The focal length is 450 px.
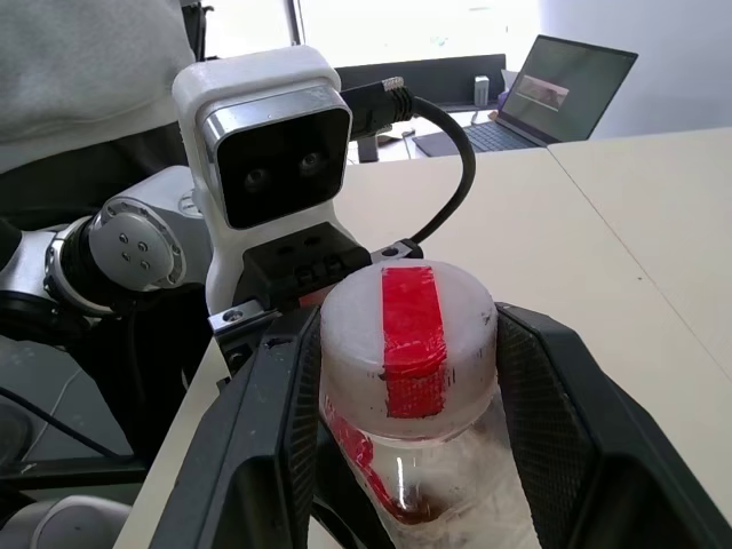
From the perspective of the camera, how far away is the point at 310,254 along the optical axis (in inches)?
6.04

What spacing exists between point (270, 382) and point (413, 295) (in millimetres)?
39

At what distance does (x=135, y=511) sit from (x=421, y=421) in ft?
0.926

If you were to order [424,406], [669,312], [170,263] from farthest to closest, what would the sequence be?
[669,312] → [170,263] → [424,406]

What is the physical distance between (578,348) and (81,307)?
28.2 centimetres

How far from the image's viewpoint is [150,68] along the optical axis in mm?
408

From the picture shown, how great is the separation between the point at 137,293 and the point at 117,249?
1.62 inches

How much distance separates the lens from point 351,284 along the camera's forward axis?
0.106 m

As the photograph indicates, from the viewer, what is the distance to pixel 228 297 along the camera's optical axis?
0.169 m

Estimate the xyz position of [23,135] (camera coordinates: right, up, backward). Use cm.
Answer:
(-26.8, 11.0, -35.5)

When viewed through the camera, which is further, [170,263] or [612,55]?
[612,55]

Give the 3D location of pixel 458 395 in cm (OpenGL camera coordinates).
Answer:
(1.9, -2.3, -8.7)

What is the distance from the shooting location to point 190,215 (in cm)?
22.1

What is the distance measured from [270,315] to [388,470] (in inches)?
2.41

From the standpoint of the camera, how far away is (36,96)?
34.5cm

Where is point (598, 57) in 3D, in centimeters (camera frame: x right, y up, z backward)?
(46.5, 42.4, -88.1)

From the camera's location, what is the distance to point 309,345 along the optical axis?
0.080 metres

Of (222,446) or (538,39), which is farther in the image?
(538,39)

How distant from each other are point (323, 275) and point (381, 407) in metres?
0.065

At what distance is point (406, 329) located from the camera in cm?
8.9

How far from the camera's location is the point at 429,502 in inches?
4.02

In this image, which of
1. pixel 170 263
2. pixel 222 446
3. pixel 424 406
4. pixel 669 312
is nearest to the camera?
pixel 222 446

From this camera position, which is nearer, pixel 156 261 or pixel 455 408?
pixel 455 408
